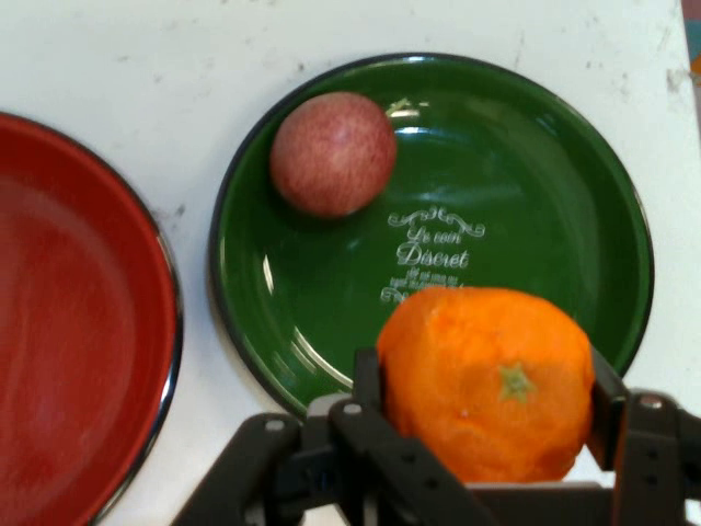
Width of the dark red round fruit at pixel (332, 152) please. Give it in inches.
It measures about 2.5 inches.
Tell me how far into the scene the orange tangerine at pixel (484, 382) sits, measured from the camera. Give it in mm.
I'd estimate 149 millimeters.
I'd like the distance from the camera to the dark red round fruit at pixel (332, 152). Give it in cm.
About 32.3 centimeters.
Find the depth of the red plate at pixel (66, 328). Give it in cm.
Approximately 34.0 centimeters.
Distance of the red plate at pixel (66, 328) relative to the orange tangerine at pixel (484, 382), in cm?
Best guess: 25.9 centimeters.
